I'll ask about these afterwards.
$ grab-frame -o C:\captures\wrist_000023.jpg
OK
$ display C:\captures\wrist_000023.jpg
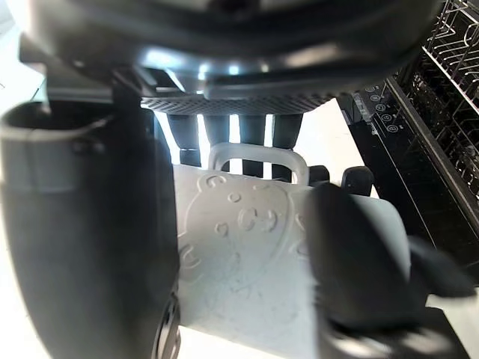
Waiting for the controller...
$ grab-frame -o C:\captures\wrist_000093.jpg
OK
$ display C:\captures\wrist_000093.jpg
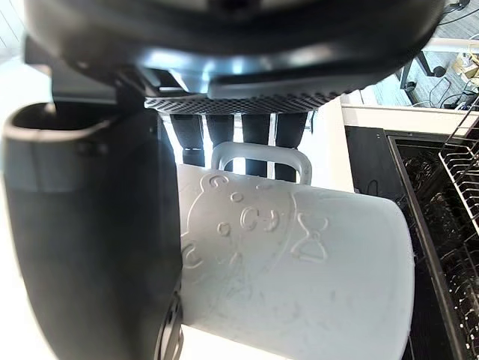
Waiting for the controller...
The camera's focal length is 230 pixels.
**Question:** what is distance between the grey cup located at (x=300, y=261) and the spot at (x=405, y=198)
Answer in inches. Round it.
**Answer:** 18 inches

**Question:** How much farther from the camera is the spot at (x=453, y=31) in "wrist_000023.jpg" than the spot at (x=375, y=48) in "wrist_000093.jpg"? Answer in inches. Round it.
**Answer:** 15 inches

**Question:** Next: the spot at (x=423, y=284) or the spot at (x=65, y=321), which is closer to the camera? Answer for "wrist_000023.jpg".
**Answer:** the spot at (x=65, y=321)

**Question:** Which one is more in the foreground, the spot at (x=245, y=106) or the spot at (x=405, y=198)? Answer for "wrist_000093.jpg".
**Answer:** the spot at (x=245, y=106)

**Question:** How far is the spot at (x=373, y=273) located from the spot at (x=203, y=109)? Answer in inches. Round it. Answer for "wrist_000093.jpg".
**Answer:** 3 inches

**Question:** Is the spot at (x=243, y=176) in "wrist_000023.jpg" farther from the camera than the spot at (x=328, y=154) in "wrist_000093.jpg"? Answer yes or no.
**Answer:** no

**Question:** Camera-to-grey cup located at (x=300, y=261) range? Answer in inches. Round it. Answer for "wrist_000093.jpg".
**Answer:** 3 inches

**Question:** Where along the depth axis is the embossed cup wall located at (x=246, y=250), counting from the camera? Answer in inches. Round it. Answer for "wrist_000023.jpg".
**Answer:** 3 inches

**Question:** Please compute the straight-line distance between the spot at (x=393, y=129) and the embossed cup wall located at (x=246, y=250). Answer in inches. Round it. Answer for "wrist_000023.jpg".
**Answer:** 15 inches

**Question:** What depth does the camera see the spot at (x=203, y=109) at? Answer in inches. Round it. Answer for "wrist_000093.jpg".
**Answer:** 3 inches

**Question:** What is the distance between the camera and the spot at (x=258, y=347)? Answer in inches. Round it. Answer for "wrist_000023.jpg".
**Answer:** 3 inches

